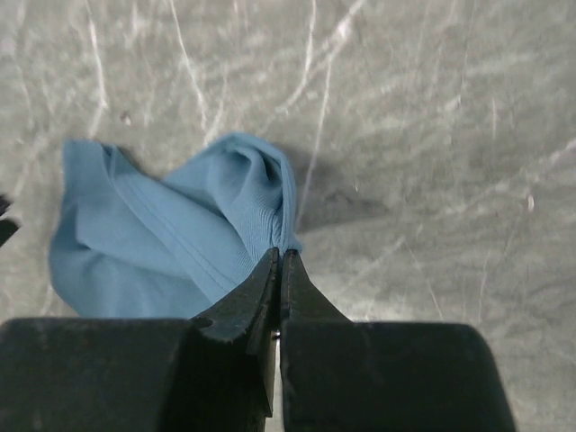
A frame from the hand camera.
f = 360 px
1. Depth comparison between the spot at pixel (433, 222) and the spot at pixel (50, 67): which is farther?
the spot at pixel (50, 67)
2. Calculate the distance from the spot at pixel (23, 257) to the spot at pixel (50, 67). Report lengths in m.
0.229 m
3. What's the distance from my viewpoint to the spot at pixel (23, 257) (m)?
0.425 m
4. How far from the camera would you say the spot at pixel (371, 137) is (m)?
0.268 m
